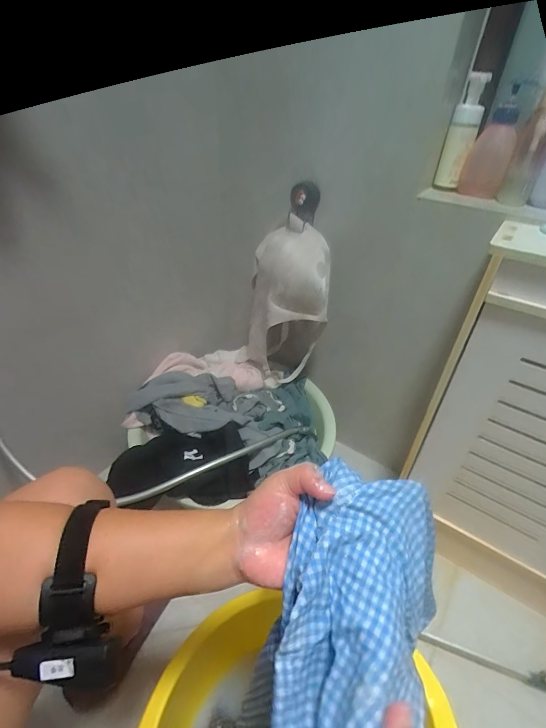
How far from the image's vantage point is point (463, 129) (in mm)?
643

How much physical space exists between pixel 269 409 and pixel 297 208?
1.468 ft

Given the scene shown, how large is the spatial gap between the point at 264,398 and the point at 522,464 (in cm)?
52.5

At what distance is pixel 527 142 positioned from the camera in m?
0.60

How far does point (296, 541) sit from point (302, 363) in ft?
2.13

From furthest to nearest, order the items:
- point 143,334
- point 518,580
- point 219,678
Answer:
point 143,334, point 518,580, point 219,678

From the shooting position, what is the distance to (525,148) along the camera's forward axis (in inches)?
23.93

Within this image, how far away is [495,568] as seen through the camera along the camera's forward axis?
0.73 m

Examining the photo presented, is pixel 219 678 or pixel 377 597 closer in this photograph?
pixel 377 597

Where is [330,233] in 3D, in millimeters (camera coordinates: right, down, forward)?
(116, -264, 742)

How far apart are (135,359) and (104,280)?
33.5 cm

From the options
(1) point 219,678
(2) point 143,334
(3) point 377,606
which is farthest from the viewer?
(2) point 143,334

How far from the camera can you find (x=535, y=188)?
0.62 metres

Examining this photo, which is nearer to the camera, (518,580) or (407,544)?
(407,544)

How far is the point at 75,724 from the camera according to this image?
1.828 feet

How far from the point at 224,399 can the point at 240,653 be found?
1.577ft

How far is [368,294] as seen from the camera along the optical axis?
2.543ft

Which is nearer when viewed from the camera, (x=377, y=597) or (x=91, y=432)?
(x=377, y=597)

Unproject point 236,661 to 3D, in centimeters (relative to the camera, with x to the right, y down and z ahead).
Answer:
(-5.7, 46.7, 57.6)

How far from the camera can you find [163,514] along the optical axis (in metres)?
0.31

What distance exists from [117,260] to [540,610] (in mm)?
1119

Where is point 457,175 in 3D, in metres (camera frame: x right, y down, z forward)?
(0.340, -0.348, 0.676)

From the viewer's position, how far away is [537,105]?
57.1cm
